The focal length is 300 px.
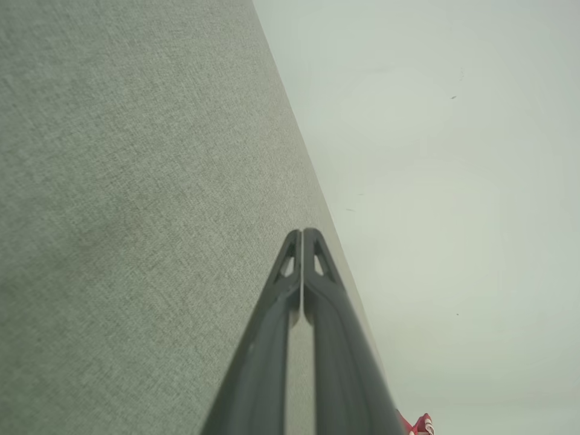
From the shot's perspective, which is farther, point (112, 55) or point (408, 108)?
point (408, 108)

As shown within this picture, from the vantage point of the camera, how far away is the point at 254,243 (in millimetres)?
273

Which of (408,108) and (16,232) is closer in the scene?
(16,232)

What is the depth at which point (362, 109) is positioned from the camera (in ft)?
1.62

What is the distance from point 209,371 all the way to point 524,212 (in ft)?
1.86

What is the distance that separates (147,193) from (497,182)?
21.24 inches

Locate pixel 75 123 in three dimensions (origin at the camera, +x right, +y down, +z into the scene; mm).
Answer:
(-109, -48, 150)

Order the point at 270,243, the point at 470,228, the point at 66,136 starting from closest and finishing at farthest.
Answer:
1. the point at 66,136
2. the point at 270,243
3. the point at 470,228

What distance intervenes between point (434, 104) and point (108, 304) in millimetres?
508

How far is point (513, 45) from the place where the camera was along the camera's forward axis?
1.358ft

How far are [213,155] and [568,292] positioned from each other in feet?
2.27

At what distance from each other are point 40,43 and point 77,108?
3.3cm

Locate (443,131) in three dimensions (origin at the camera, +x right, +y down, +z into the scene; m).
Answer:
(0.252, -0.142, 0.477)

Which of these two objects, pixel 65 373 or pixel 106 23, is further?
pixel 106 23

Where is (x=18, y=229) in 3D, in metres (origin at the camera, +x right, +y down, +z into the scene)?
(-0.112, 0.005, 0.119)

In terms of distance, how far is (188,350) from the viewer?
182 mm

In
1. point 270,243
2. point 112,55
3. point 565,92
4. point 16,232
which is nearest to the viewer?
point 16,232

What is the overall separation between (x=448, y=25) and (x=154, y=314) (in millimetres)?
533

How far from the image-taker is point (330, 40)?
0.48 meters

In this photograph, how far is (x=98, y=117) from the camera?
6.37 inches

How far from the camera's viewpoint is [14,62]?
0.13 m

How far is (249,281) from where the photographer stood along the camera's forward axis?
25.5 centimetres

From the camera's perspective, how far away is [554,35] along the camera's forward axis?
1.301 feet
